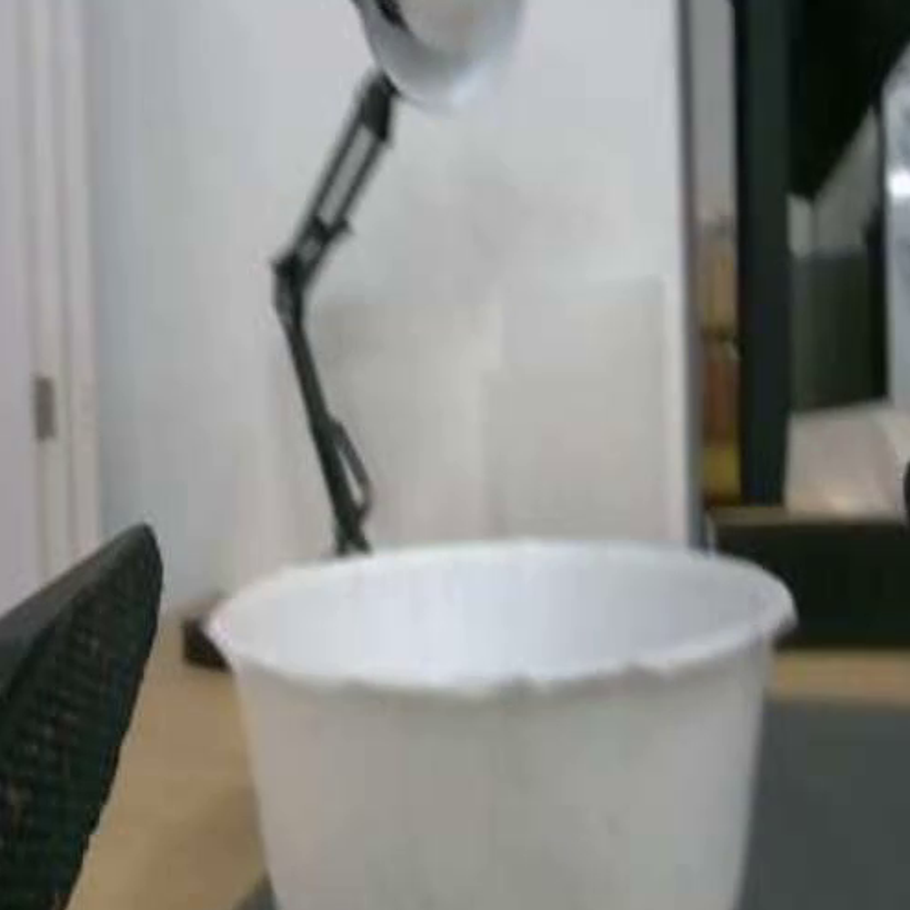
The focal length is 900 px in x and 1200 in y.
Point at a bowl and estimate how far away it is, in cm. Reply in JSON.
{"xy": [500, 767], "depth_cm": 30.2}
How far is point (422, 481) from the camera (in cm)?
93.1
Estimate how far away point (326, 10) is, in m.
0.911
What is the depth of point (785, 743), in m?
0.500
